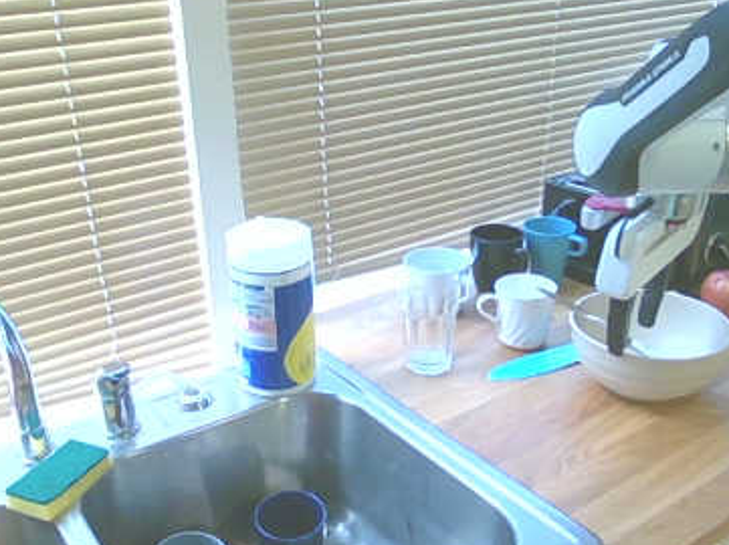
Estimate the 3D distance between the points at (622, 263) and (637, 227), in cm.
4.3
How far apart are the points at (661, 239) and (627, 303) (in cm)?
7.9
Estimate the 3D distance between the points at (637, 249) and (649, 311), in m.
0.18
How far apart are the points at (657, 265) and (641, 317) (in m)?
0.12
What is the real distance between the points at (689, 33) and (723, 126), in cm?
14.2
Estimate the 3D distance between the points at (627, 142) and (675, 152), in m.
0.06
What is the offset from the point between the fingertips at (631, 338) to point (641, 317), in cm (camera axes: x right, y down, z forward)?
2.3, -2.3, 2.5
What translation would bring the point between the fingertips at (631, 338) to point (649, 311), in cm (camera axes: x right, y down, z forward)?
2.8, -3.1, 1.4
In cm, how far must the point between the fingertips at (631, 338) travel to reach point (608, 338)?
5.7
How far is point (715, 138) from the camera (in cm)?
68.1
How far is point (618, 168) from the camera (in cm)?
68.2
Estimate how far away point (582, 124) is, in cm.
71.6
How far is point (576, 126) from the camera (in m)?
0.73
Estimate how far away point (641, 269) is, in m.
0.82
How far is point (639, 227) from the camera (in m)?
0.81
